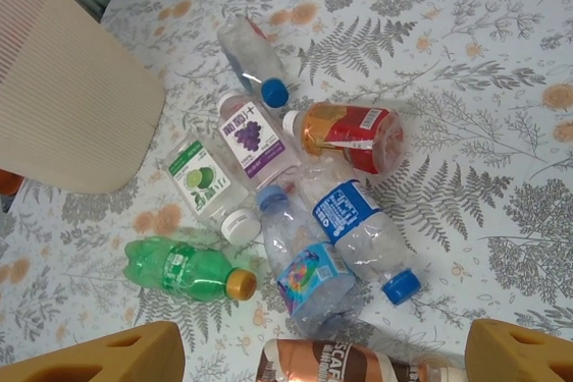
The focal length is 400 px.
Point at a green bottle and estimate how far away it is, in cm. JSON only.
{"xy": [184, 270], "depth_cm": 40.3}
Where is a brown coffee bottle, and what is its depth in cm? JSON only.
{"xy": [347, 380], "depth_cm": 30.6}
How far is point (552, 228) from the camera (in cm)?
33.8
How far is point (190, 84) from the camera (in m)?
0.608
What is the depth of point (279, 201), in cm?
42.6
